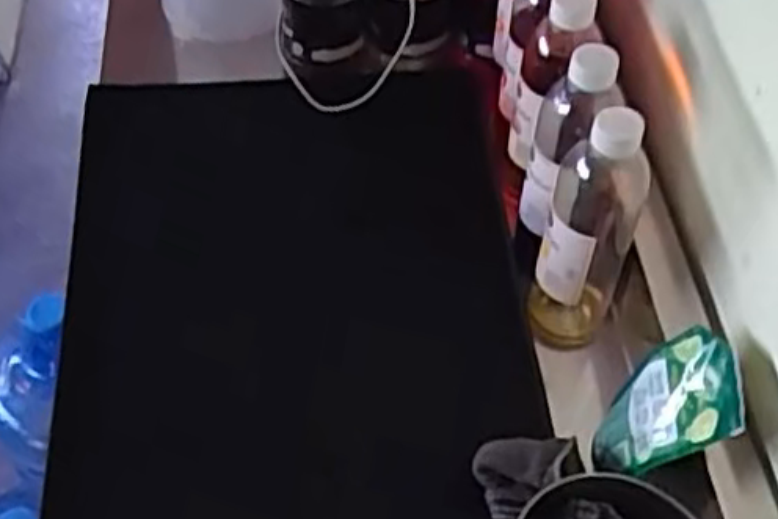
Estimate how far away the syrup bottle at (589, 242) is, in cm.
73.0
